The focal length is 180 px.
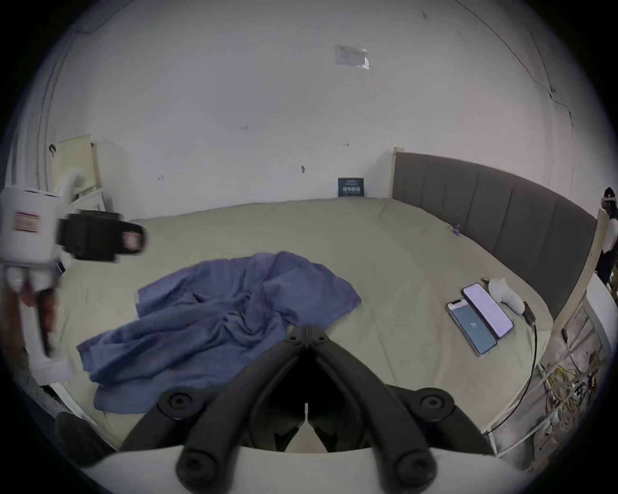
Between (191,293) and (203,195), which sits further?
(203,195)

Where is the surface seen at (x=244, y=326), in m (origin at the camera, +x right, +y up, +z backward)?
(-0.111, -0.135, -0.281)

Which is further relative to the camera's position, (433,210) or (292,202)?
(292,202)

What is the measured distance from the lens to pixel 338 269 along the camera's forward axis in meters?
0.443

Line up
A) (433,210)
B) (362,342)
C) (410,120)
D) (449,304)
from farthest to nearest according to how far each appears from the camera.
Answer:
(410,120)
(433,210)
(449,304)
(362,342)

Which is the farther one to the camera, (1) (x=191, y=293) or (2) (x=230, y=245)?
(2) (x=230, y=245)

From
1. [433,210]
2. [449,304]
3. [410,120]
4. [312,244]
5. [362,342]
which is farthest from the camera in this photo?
[410,120]

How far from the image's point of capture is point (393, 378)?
0.680 ft

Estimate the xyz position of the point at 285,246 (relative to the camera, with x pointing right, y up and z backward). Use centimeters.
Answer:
(-7.3, 0.3, -54.9)

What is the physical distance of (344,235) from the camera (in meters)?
0.601

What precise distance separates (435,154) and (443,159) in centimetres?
67.7

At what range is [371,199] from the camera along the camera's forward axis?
1.023 meters

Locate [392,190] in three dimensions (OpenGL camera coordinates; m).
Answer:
(0.542, 0.372, -1.075)

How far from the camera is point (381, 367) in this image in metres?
0.227

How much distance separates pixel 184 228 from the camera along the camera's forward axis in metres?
0.721

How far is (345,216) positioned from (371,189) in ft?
1.754

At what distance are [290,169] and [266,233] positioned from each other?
1.916 ft

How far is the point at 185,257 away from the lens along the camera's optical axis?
498 mm

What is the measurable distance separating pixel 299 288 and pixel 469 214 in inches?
25.97

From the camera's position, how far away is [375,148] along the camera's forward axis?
1022mm

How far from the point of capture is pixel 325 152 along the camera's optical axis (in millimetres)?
1012

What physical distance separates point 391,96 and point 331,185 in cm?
77.0

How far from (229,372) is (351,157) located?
118.1 centimetres
